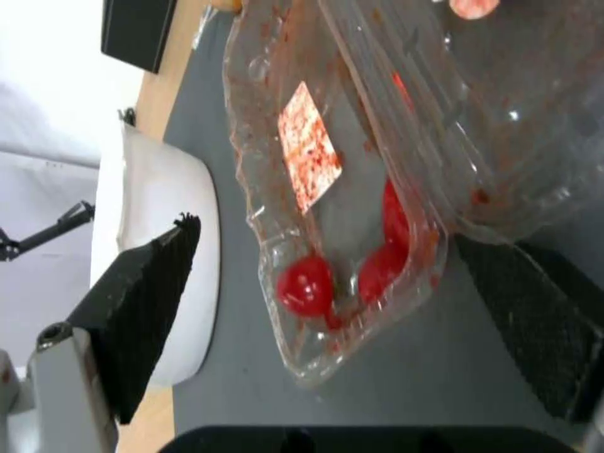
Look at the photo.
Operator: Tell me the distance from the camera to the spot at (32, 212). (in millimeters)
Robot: Roughly 906 mm from the viewpoint.
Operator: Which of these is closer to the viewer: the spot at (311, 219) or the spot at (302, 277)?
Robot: Looks like the spot at (302, 277).
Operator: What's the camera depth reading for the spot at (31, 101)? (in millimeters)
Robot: Close to 720 mm.
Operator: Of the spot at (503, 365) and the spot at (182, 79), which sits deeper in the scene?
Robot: That would be the spot at (182, 79).
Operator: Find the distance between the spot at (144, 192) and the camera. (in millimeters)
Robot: Around 252 mm.
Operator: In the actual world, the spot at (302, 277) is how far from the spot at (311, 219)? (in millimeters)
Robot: Looks like 39 mm.
